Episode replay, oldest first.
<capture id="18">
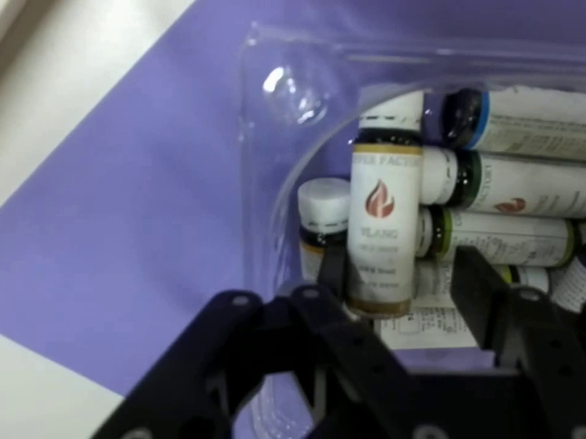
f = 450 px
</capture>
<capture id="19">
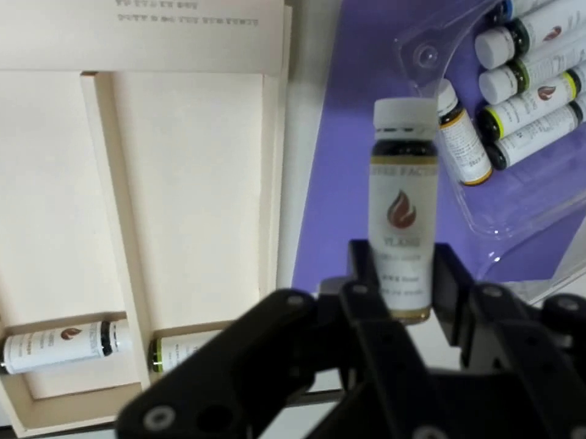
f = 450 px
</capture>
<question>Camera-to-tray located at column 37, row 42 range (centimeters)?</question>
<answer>20.2</answer>
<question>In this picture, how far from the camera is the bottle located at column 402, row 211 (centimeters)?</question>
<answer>15.9</answer>
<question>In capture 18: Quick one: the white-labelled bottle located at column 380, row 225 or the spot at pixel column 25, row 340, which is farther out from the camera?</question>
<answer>spot at pixel column 25, row 340</answer>
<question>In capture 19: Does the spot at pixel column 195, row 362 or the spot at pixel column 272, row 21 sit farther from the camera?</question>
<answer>spot at pixel column 272, row 21</answer>
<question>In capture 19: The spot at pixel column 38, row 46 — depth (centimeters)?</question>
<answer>20.3</answer>
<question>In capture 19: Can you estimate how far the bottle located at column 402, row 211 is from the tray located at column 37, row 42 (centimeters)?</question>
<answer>17.2</answer>
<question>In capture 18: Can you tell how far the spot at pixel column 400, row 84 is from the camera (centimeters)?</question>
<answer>16.0</answer>
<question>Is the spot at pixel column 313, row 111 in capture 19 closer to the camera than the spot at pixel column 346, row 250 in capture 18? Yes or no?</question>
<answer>No</answer>
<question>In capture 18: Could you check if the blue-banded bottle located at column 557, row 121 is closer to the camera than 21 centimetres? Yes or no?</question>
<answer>Yes</answer>
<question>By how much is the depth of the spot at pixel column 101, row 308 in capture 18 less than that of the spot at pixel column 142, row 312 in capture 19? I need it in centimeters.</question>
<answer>10.5</answer>
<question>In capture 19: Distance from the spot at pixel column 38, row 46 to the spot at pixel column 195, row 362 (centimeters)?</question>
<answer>17.4</answer>
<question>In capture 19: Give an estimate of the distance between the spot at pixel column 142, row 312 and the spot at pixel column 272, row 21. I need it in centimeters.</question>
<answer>20.8</answer>
